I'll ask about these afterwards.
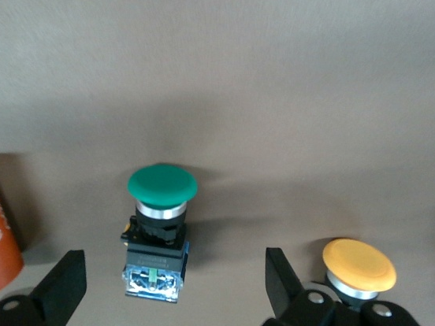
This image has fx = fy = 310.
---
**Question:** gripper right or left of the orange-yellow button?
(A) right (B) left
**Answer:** B

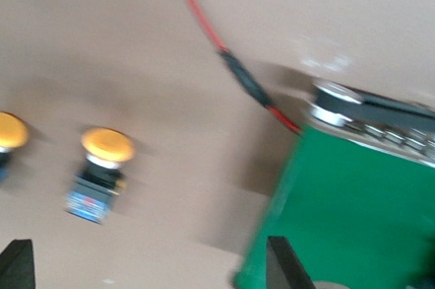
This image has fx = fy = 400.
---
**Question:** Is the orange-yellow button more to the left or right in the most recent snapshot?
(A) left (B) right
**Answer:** A

